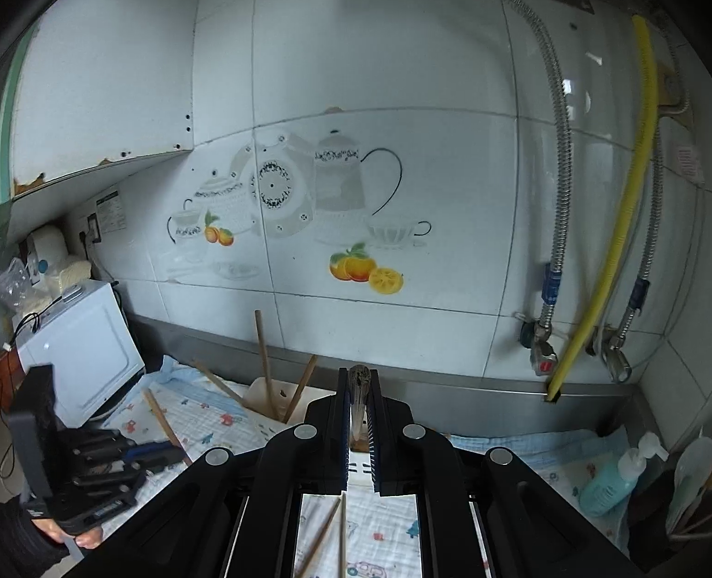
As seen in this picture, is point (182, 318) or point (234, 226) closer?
point (234, 226)

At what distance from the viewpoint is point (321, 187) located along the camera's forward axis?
1.116ft

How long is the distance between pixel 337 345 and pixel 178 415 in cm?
36.9

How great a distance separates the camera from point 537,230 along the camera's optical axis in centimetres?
28.2

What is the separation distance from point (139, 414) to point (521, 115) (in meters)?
0.82

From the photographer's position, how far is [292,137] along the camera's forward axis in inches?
12.64

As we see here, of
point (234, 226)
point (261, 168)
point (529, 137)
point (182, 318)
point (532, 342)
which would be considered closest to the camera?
point (529, 137)

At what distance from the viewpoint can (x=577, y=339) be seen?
0.971ft

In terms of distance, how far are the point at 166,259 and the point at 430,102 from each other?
53.6 cm

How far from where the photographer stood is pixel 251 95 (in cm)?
30.5

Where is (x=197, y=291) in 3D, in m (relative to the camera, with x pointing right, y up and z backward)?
(-0.308, -0.002, -0.490)

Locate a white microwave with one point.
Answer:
[88,348]

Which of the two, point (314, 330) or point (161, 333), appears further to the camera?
point (161, 333)

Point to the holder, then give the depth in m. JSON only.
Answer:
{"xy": [263, 394], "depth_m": 0.360}

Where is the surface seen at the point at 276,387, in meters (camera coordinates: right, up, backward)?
(-0.110, -0.135, -0.365)

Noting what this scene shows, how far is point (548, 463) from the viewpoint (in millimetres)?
318

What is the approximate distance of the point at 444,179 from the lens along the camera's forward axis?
29.5cm

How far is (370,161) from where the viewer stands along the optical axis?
1.017 ft

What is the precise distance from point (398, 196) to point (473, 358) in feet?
0.81

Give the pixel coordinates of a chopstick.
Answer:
[357, 399]
